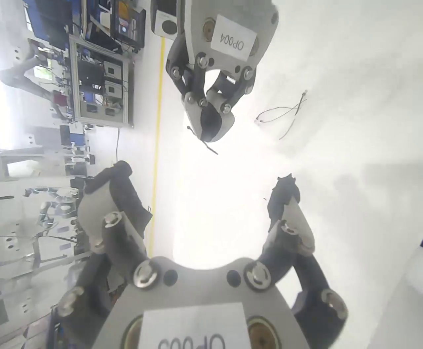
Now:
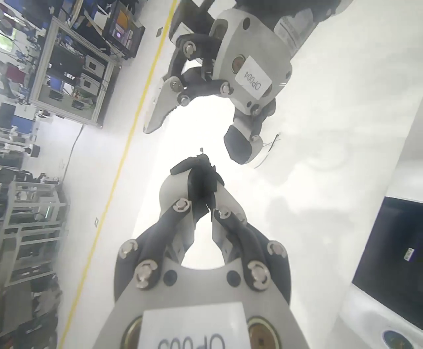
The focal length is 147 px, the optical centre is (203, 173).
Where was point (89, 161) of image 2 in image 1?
[131, 159]
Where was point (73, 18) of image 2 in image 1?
[84, 28]
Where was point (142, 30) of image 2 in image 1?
[143, 14]
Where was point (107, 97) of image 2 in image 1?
[130, 97]
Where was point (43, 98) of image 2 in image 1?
[84, 113]
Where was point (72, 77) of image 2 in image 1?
[99, 87]
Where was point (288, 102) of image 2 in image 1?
[314, 46]
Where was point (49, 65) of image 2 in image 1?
[80, 82]
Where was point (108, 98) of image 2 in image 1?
[131, 97]
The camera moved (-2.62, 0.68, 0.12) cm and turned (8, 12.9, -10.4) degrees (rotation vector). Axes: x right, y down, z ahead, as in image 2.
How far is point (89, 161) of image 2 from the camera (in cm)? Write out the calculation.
Same point in image 1: (131, 159)
Lens distortion: small
Without the rotation = (131, 159) rotated by (-8, -12.9, 10.4) degrees = (88, 161)
Parallax in x = 88 - 89 = -1 px, too small to triangulate
Estimated depth: about 287.8 cm
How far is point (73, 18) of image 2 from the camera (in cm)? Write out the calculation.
Same point in image 1: (84, 28)
Lens distortion: small
Without the rotation = (84, 28) rotated by (-8, -12.9, 10.4) degrees = (72, 18)
Parallax in x = 72 - 73 = -1 px, too small to triangulate
Estimated depth: about 208.2 cm
